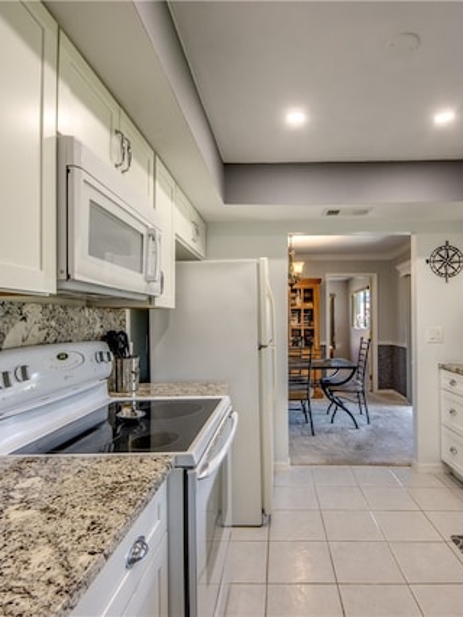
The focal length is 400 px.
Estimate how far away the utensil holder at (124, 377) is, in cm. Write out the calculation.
Edges: (124, 356), (124, 394)
Real span ~ 19.0 cm
Apparent span = 394 - 356 = 38 px
Distance from the camera = focal length * real span / apparent span = 400 * 19.0 / 38 = 200.0 cm
